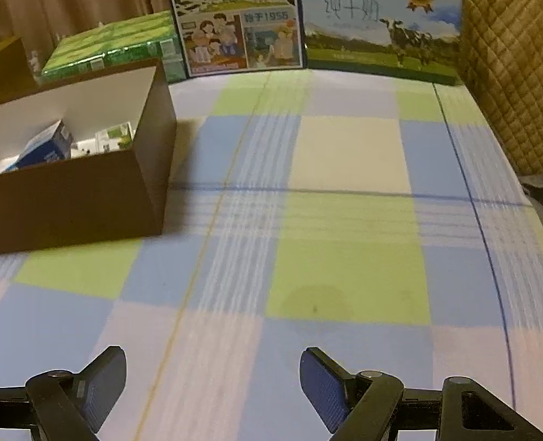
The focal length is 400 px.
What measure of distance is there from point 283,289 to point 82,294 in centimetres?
20.4

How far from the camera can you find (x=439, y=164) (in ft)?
1.613

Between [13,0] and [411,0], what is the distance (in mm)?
1789

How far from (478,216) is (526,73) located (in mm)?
487

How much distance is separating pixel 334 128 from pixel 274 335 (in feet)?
1.100

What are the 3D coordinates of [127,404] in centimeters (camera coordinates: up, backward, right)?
(-14.7, -28.7, -11.3)

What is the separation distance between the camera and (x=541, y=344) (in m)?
0.297

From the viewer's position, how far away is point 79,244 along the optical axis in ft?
1.407

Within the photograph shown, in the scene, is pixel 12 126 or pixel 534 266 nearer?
pixel 534 266

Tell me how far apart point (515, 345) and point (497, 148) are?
1.042 ft

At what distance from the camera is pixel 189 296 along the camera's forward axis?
0.368 m

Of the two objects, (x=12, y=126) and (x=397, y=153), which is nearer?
(x=397, y=153)

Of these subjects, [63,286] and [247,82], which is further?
[247,82]

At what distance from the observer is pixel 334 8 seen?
2.030 ft

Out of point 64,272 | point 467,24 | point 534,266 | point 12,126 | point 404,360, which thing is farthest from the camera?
point 467,24

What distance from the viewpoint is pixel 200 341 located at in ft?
1.088

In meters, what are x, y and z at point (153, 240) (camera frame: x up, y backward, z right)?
(-0.021, -0.427, -0.127)

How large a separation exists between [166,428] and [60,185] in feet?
0.841

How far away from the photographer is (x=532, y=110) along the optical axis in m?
0.716

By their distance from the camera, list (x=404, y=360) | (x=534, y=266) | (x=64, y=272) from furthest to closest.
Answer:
1. (x=64, y=272)
2. (x=534, y=266)
3. (x=404, y=360)

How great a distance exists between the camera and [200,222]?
17.43 inches

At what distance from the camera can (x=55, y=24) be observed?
5.013 ft

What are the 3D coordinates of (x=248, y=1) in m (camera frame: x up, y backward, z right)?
(0.378, -0.628, -0.028)
